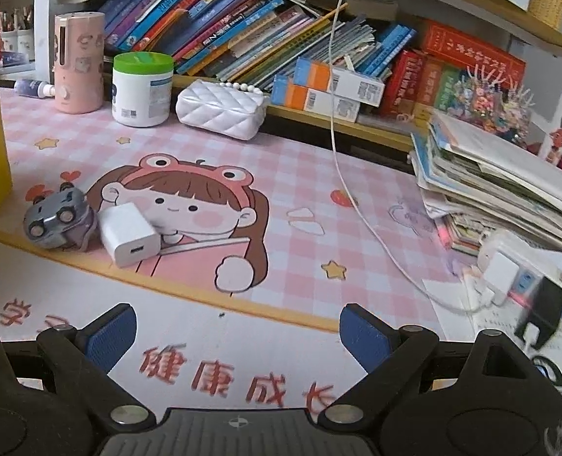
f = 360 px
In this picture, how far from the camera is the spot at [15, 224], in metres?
0.29 metres
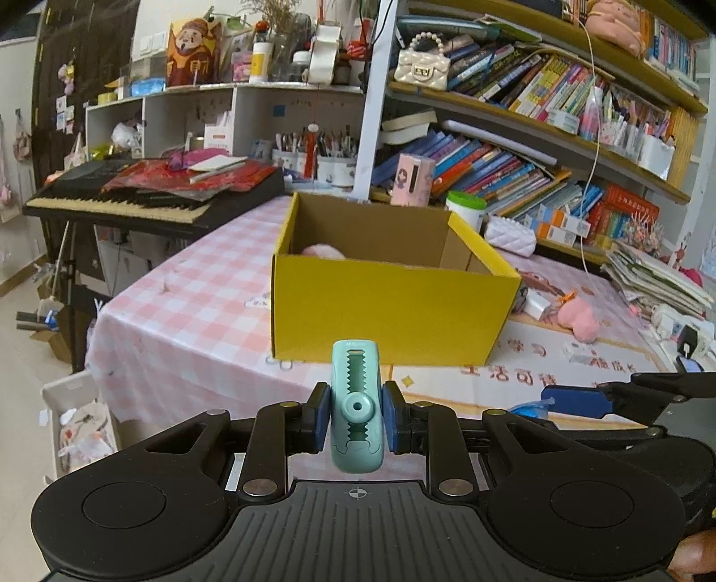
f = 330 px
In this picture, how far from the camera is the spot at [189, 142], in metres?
1.00 metres
